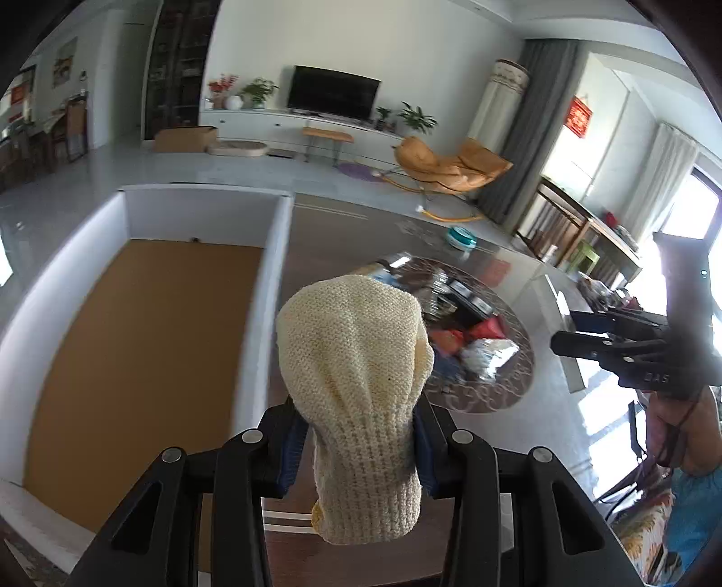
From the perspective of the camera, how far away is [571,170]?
1.862 m

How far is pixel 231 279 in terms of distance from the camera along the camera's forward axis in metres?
0.370

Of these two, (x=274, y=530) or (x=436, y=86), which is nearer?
(x=274, y=530)

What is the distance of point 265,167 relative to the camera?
204.5 cm

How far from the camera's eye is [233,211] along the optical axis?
35.9cm

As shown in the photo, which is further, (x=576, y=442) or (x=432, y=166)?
(x=432, y=166)

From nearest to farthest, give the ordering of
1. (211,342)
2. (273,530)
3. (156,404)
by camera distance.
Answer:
(273,530) < (156,404) < (211,342)

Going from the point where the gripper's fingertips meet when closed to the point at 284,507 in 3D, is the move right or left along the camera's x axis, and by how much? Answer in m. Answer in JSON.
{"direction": "left", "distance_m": 0.065}

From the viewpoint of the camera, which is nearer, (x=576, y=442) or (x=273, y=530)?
(x=273, y=530)

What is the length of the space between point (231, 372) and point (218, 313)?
0.090 m

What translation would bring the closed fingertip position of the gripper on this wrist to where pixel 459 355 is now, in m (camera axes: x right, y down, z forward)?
(0.145, 0.029, 0.231)

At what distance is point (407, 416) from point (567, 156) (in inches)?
121.59

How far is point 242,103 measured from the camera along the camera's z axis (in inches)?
83.08

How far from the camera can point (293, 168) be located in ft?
7.006

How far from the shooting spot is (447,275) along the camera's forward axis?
533mm

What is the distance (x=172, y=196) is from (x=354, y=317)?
1.310 feet

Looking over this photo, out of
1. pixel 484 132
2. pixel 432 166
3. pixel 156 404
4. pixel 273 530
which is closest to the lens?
pixel 273 530

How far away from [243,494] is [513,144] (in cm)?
314.1

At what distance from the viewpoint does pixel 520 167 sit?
2104mm

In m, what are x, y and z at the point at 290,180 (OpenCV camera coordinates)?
(-0.506, -1.000, 1.939)

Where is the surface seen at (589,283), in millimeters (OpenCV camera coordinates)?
(1012, -114, 872)

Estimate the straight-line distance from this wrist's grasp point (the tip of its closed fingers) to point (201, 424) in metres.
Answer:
0.201

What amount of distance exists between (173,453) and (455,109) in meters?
3.347

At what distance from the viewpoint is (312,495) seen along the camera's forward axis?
21.7 cm

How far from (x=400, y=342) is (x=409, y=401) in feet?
0.065

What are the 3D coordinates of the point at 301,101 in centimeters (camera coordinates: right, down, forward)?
(-55.6, -214.8, 222.3)

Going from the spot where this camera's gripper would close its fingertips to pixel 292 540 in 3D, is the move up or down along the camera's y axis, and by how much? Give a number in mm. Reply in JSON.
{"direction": "down", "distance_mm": 173}
